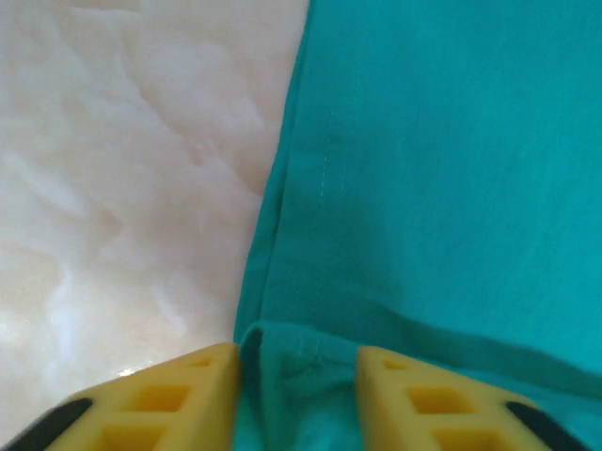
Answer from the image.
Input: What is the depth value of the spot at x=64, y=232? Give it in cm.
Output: About 12.0 cm.
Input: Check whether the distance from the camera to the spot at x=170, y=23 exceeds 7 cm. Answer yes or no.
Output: yes
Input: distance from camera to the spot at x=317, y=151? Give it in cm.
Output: Maybe 11.8 cm.
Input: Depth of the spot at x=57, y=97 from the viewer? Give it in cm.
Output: Estimated at 11.8 cm.
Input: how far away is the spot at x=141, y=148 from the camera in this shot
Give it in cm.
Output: Maybe 11.9 cm.
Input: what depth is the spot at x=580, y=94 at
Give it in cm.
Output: It's about 12.0 cm away.
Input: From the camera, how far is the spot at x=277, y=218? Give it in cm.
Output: The depth is 11.8 cm.
